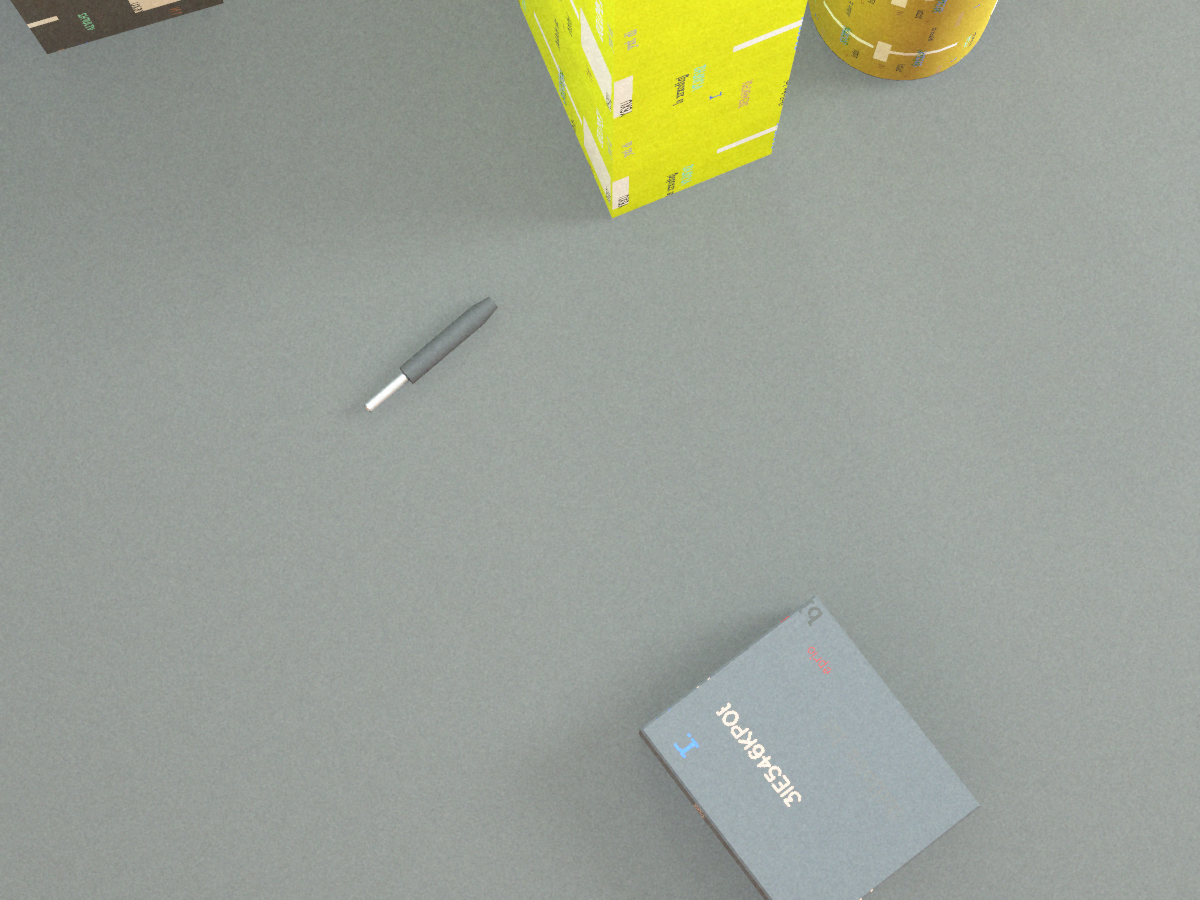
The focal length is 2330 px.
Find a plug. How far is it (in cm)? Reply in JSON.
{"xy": [436, 350], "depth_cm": 80.7}
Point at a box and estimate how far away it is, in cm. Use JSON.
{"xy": [808, 764], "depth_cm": 76.1}
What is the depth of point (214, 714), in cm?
79.3
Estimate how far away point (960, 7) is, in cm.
76.2
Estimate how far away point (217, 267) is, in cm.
82.0
